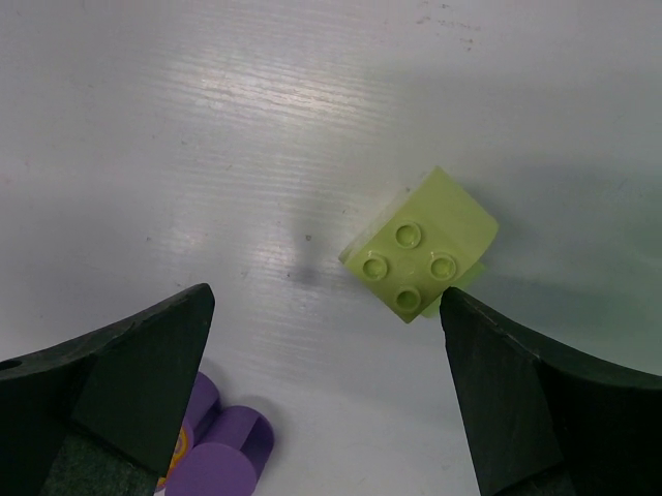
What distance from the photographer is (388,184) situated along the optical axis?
188 mm

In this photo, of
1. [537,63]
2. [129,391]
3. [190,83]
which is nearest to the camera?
[129,391]

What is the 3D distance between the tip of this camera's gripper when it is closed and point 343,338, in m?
0.067

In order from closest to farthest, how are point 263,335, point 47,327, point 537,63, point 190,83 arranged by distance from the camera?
point 537,63 → point 190,83 → point 263,335 → point 47,327

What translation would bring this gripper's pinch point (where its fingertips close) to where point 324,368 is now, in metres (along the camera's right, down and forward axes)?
(-0.003, 0.046, 0.065)

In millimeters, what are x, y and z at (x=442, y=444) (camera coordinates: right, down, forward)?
(55, 105, 214)

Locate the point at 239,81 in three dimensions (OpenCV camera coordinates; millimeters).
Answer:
(-46, -77, 187)

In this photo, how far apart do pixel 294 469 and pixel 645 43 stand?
0.873ft

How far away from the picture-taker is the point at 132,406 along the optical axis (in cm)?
9.5

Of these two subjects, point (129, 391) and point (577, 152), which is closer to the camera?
point (129, 391)

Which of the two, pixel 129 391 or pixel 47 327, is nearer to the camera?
pixel 129 391

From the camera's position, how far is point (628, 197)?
17.3 centimetres

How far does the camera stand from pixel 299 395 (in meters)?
0.220

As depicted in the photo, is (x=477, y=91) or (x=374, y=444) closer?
(x=477, y=91)

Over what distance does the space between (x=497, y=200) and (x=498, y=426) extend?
0.367ft

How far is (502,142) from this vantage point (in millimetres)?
176

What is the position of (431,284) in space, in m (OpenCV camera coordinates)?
(0.035, 0.014, 0.152)

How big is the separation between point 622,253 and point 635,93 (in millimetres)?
68

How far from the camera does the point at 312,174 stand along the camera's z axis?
19.2 cm

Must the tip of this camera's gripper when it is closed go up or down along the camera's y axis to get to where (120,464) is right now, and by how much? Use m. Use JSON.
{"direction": "down", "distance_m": 0.031}

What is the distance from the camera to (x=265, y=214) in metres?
0.200

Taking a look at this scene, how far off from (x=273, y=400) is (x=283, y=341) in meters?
0.037

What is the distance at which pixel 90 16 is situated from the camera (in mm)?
191

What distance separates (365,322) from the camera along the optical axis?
20.5 cm

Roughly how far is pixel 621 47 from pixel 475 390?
150 millimetres

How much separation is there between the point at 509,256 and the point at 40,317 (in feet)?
0.858

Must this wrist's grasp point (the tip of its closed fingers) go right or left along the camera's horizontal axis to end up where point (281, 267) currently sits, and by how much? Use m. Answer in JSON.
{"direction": "left", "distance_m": 0.024}
